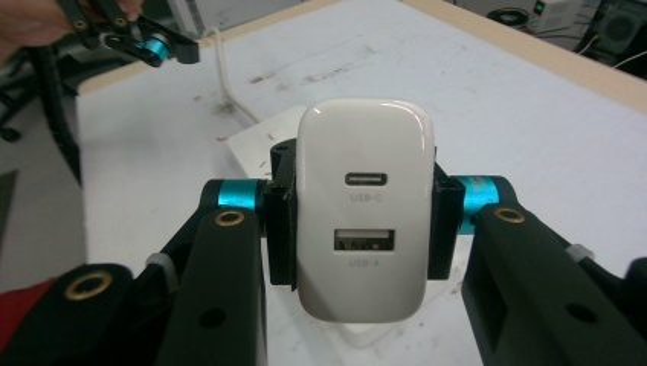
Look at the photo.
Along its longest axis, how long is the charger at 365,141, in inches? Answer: Around 2.3 inches
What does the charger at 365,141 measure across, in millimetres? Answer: Around 33 millimetres
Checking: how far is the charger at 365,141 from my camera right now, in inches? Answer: Around 3.2 inches
